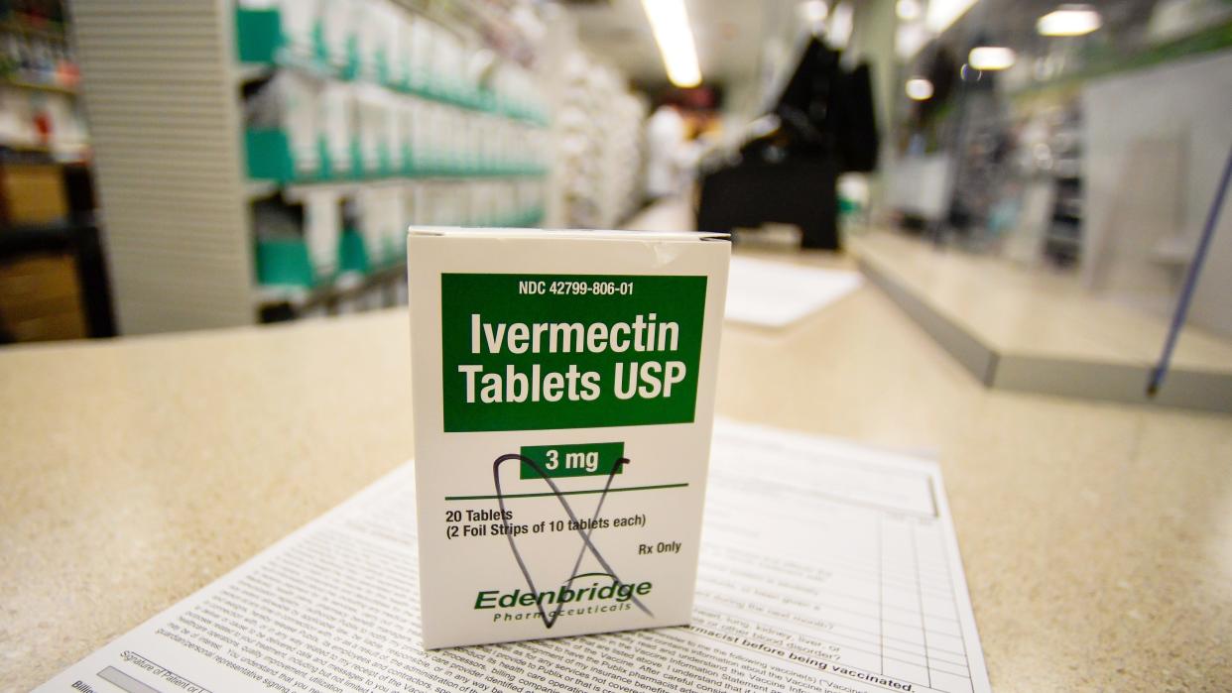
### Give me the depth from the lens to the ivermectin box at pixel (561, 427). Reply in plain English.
Approximately 18.2 cm.

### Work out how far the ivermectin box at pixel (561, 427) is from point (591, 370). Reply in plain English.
Roughly 1.7 cm in a straight line.

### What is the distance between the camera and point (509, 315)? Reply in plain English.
I'd estimate 17.5 cm.

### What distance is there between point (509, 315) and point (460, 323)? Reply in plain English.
Around 1.2 cm, point to point.

